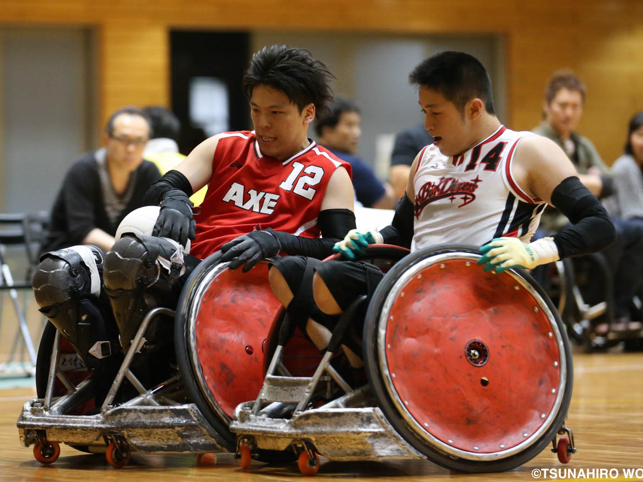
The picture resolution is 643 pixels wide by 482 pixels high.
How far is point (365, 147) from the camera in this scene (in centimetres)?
3075

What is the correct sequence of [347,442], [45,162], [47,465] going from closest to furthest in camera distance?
[347,442]
[47,465]
[45,162]

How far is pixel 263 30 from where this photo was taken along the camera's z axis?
29183mm

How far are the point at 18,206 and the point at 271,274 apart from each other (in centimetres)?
2228

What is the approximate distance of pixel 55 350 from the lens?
663cm

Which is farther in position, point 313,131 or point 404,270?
point 313,131

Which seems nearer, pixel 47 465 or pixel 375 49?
pixel 47 465

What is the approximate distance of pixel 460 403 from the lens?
5592 millimetres

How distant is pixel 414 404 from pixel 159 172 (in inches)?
293

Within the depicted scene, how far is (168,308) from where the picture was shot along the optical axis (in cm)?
651

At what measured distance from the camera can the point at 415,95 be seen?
3171cm

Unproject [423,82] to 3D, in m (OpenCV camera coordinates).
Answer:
(0.31, -0.48, 6.29)

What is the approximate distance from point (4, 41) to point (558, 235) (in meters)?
22.2

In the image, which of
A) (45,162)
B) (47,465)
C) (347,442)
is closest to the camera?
(347,442)

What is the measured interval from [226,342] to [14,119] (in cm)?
2174

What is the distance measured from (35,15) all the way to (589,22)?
9.61 m

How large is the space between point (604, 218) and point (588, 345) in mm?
9997

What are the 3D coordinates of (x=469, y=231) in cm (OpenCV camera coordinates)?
(45, -3, 623)

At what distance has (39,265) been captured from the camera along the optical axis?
21.3ft

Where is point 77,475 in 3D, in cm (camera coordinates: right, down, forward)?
(-72, 69, 606)

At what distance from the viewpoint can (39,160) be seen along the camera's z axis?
28.1 meters

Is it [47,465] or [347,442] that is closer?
[347,442]

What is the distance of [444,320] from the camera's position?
566cm
